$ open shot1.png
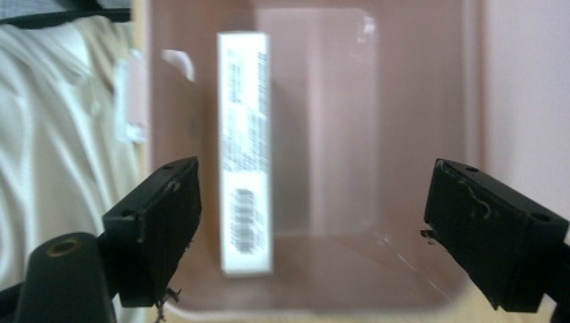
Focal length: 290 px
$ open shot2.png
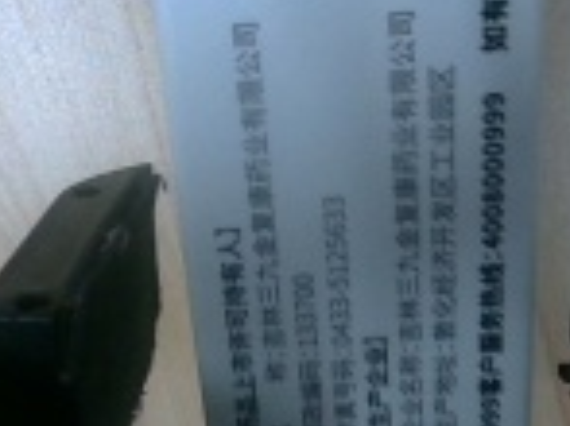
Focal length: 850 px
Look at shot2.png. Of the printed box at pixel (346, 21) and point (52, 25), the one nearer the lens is the printed box at pixel (346, 21).
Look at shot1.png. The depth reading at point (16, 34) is 0.259 meters.
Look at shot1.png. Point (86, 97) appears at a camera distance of 0.262 meters.
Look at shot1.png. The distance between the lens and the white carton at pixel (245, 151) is 0.155 meters.
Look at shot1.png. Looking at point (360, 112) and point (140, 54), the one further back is point (360, 112).
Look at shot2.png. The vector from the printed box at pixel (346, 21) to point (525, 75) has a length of 0.018 meters.
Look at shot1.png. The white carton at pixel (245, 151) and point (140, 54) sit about 0.070 meters from each other.
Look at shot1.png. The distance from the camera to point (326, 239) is 0.264 meters.
